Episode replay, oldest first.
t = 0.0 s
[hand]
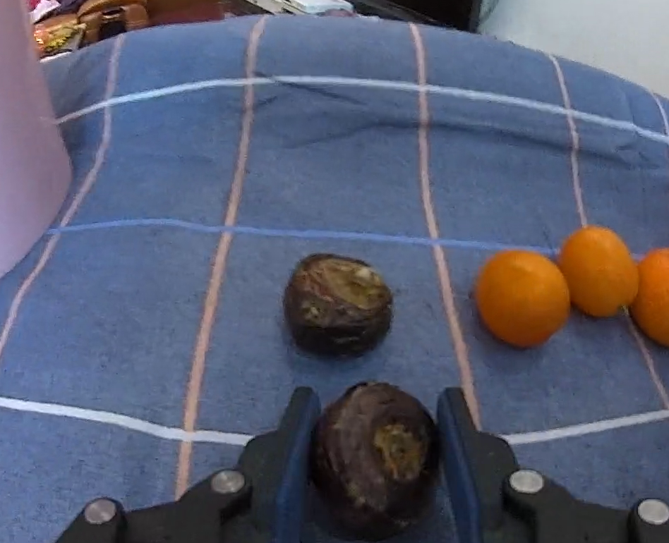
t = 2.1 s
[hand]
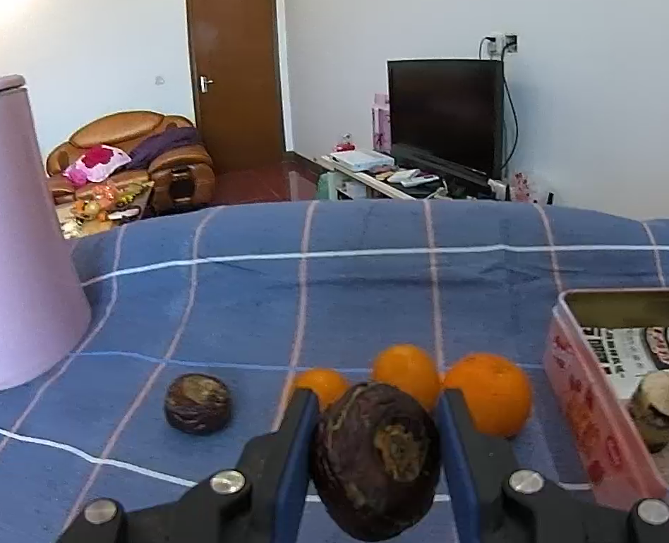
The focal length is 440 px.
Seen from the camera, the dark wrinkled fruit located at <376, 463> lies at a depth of 0.094 meters.
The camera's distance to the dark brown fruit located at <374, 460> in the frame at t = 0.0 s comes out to 0.095 meters.
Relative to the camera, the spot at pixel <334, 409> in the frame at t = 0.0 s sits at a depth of 0.106 meters.
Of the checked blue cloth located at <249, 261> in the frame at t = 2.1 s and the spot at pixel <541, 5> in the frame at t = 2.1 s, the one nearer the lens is the checked blue cloth located at <249, 261> in the frame at t = 2.1 s.
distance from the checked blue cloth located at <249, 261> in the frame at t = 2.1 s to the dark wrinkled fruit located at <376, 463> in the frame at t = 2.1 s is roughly 0.239 meters
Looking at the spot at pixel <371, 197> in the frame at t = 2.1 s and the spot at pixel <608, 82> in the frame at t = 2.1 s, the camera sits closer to the spot at pixel <608, 82> in the frame at t = 2.1 s.
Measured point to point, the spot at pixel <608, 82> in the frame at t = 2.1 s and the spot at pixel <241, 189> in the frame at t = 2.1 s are 2.976 meters apart.
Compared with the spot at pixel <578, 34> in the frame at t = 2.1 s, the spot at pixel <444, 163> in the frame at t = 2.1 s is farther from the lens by 0.628 meters.
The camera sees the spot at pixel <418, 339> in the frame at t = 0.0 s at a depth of 0.151 meters.
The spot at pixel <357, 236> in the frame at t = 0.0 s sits 0.184 meters from the camera.
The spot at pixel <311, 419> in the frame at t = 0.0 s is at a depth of 0.107 meters.
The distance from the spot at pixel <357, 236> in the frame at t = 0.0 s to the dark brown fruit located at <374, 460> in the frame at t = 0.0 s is 0.107 meters.
